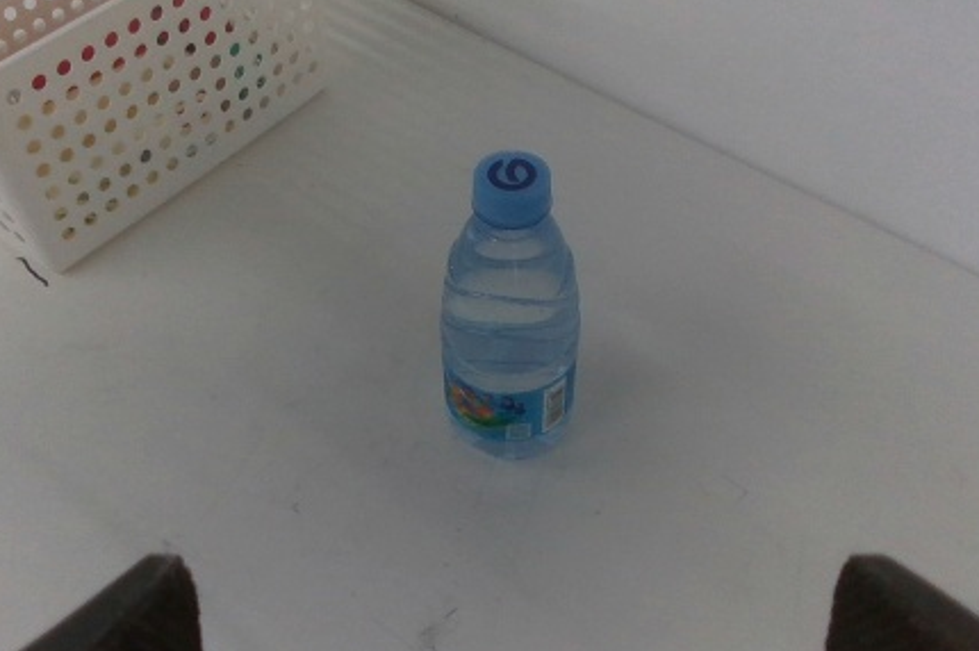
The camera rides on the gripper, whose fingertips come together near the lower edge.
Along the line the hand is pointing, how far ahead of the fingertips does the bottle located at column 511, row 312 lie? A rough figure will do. 32 centimeters.
